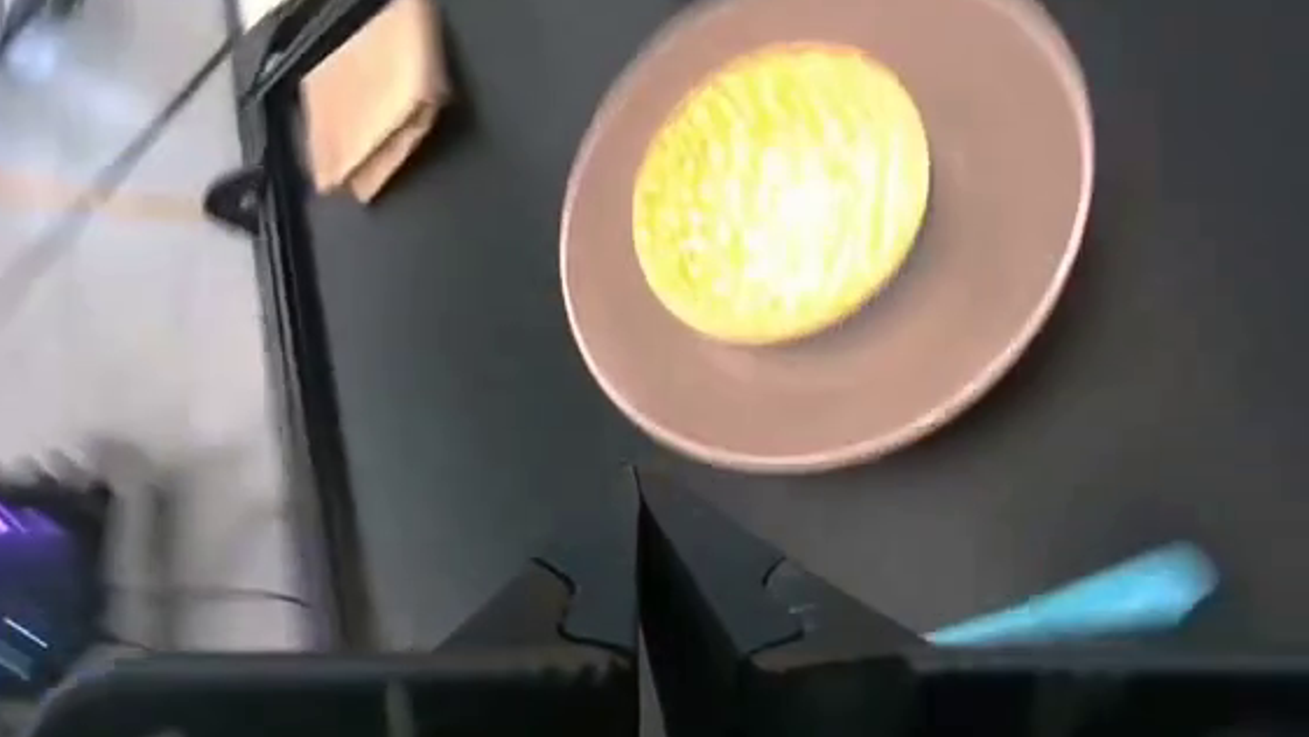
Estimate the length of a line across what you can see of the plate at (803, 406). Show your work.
True size ≈ 21.5 cm
Edge pixels: (563, 207), (1088, 207)
Size in pixels = 1088 − 563 = 525 px
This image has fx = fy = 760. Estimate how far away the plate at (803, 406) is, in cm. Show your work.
Distance from the camera = focal length × true size / size in pixels = 760 × 21.5 / 525 = 31.1 cm
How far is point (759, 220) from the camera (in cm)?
30.5
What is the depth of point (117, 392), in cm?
257.3
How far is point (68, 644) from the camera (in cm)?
201.0
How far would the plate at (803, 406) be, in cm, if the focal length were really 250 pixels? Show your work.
Distance from the camera = focal length × true size / size in pixels = 250 × 21.5 / 525 = 10.2 cm
